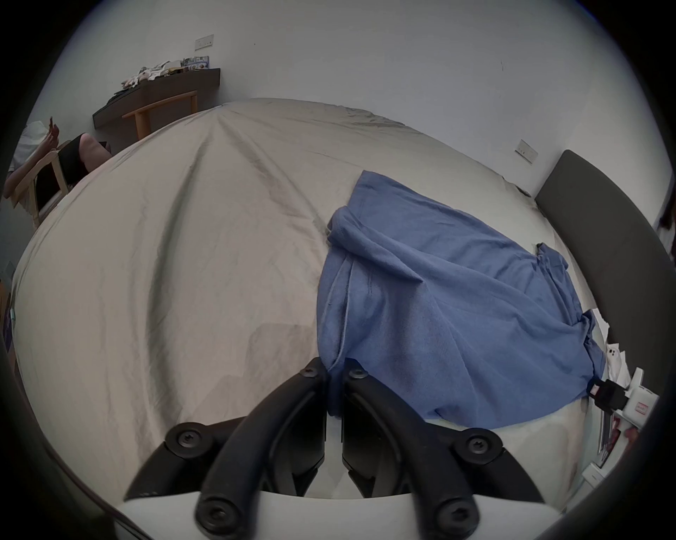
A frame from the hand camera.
Question: Tell me the distance between the camera and pixel <463, 260>. Answer in a sentence.
Answer: Looking through the camera, pixel <463, 260> is about 0.238 meters away.

Question: Camera distance of pixel <457, 205>? Answer in a sentence.
Answer: The range from the camera to pixel <457, 205> is 0.344 meters.

Question: Work out how far pixel <244, 229> is from the camera's viewpoint. Answer in a sentence.
Answer: From where the picture was taken, pixel <244, 229> is about 0.192 meters away.

Question: does pixel <424, 139> sit closer to the lens than pixel <218, 304> does
Return a boolean.
Answer: False

Question: How far does pixel <471, 302> lie from the point of view of this shot? Answer in a sentence.
Answer: The distance between the camera and pixel <471, 302> comes out to 0.199 meters.

Question: distance from camera to pixel <211, 334>? Answer in a sentence.
Answer: From the viewpoint of this photo, pixel <211, 334> is 0.125 meters away.

Question: How far is pixel <424, 139> to pixel <471, 302>? Answer in a sentence.
Answer: The distance from pixel <424, 139> to pixel <471, 302> is 0.897 meters.

